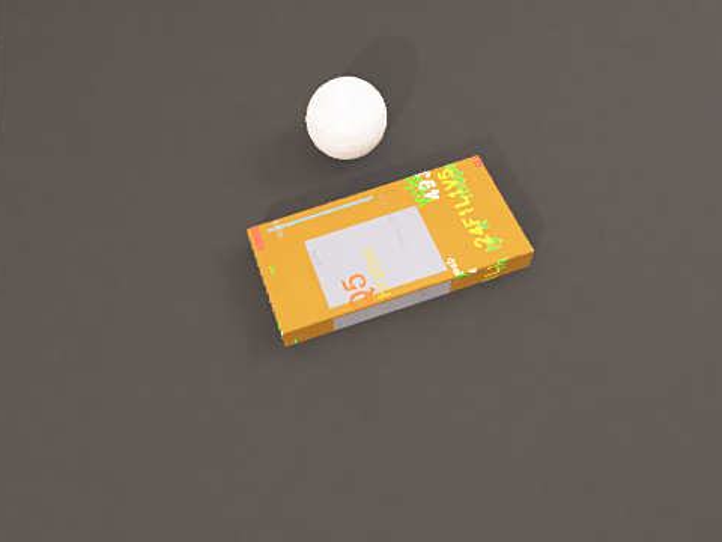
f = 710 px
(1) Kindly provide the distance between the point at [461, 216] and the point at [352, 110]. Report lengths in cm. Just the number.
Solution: 10.3
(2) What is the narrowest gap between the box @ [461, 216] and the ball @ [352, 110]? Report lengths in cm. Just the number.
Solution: 3.1
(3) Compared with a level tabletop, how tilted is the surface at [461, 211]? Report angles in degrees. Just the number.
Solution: 0
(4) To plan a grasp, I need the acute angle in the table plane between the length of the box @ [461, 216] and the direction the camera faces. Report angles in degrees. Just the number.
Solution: 73
